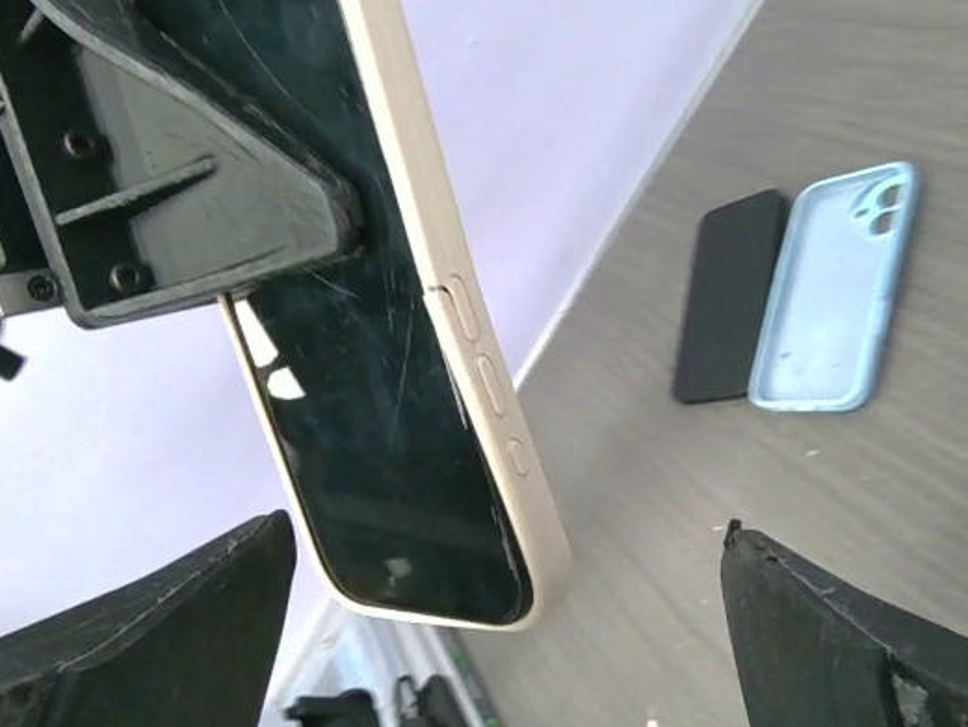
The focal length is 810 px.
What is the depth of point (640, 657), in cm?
50.4
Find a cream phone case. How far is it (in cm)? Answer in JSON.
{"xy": [402, 134], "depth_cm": 13.0}
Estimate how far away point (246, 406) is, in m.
0.706
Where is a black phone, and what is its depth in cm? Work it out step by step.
Pixel: (742, 227)
Opposite edges: (700, 403), (748, 196)
Apparent size = √((748 - 700)² + (403 - 196)²) = 212 px
True size ≈ 15.1 cm
Distance from the camera = focal length × true size / apparent size = 810 × 15.1 / 212 = 57.7 cm
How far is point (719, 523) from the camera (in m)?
0.491
